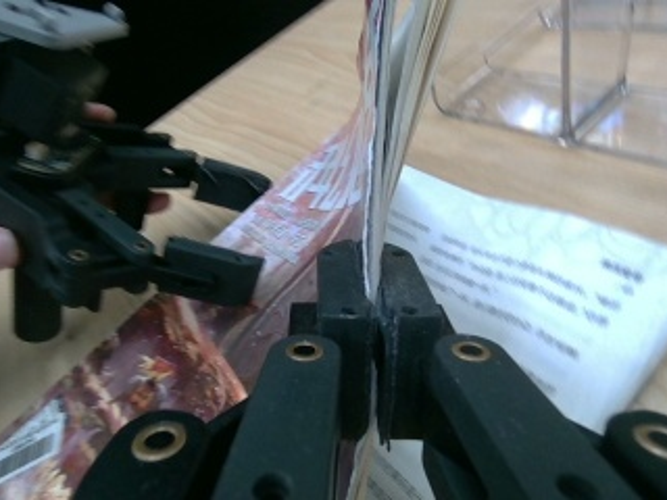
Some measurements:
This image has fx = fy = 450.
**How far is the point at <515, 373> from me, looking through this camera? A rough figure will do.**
Roughly 7 cm

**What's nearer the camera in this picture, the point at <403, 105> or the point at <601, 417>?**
The point at <403, 105>

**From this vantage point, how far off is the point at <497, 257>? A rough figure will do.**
Roughly 17 cm

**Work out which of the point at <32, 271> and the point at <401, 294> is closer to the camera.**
The point at <401, 294>

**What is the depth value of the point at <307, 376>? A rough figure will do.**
Roughly 6 cm

